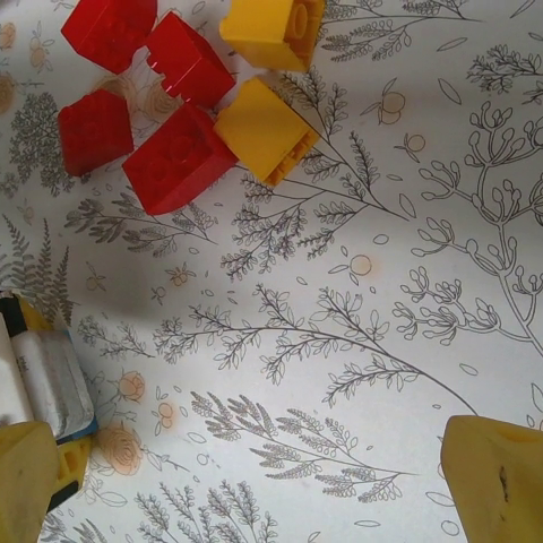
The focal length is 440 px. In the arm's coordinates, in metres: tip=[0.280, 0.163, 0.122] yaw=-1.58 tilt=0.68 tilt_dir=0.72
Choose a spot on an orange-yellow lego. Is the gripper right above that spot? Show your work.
Orange-yellow lego: pixel (272, 33)
Where the gripper would land: (367, 363)
Error right in the image ~ -0.026 m
Error up in the image ~ 0.135 m
Image right, in the arm's axes = (cos(yaw), sin(yaw)) = (cos(-1.58), sin(-1.58)) = (-0.009, -1.000)
Image up, in the arm's axes = (-sin(yaw), cos(yaw)) = (1.000, -0.009)
Move = error right * image right + error up * image up = -0.026 * (-0.009, -1.000) + 0.135 * (1.000, -0.009) = (0.135, 0.025) m
New position = tip + move = (0.280, 0.163) + (0.135, 0.025) = (0.415, 0.188) m
Distance to move = sqrt(0.135**2 + 0.025**2) = 0.137 m
Lined up (within 0.02 m)? 0.137 >= 0.02, so no
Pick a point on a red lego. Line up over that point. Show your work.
Red lego: pixel (184, 157)
Where the gripper would land: (367, 363)
Error right in the image ~ -0.076 m
Error up in the image ~ 0.095 m
Image right, in the arm's axes = (cos(yaw), sin(yaw)) = (cos(-1.58), sin(-1.58)) = (-0.009, -1.000)
Image up, in the arm's axes = (-sin(yaw), cos(yaw)) = (1.000, -0.009)
Move = error right * image right + error up * image up = -0.076 * (-0.009, -1.000) + 0.095 * (1.000, -0.009) = (0.096, 0.075) m
New position = tip + move = (0.280, 0.163) + (0.096, 0.075) = (0.376, 0.238) m
Distance to move = sqrt(0.096**2 + 0.075**2) = 0.122 m
Lined up already (within 0.02 m)? 0.122 >= 0.02, so no
